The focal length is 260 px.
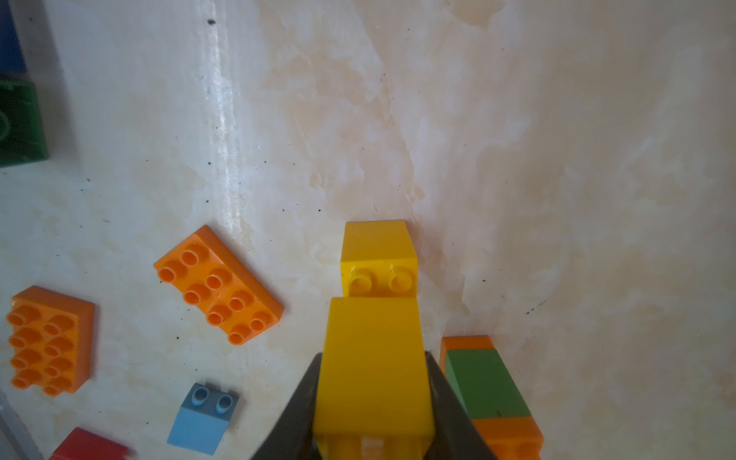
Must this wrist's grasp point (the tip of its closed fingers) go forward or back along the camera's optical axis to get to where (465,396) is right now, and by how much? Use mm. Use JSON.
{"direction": "forward", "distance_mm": 42}

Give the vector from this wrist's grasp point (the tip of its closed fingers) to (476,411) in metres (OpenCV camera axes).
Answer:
(0.053, 0.039, 0.035)

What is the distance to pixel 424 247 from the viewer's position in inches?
5.84

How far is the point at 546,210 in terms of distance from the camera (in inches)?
5.66

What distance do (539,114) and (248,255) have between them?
16.6cm

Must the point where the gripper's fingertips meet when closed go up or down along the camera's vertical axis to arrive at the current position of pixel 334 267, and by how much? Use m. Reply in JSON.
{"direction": "up", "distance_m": 0.026}

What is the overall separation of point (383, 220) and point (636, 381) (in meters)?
0.241

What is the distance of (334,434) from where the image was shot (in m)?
0.063

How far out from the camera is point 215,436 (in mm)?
175

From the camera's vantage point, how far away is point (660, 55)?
4.64 inches

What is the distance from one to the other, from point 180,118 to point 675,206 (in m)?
0.266

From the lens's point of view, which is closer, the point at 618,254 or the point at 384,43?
the point at 384,43

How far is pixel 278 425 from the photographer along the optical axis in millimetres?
65

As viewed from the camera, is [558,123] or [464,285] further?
[464,285]

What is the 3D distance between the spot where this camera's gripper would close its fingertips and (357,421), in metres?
0.032

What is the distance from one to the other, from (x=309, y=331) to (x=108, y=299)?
0.389ft

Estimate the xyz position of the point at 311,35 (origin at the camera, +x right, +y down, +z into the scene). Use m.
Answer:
(-0.024, -0.073, 0.109)

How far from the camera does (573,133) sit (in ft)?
0.423

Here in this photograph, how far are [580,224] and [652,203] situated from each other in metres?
0.040

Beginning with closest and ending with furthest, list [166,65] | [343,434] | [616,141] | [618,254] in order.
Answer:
[343,434] → [166,65] → [616,141] → [618,254]

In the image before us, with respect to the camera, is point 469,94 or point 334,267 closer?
point 469,94

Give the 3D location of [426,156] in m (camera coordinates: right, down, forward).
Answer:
(0.029, -0.031, 0.130)

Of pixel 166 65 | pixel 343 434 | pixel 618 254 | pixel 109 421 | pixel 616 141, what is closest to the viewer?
pixel 343 434

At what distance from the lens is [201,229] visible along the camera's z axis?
0.134 meters

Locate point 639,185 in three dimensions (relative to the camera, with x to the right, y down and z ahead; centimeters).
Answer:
(14.8, -1.8, 14.1)

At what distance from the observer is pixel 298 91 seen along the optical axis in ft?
0.381

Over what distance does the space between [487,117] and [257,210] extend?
123 mm
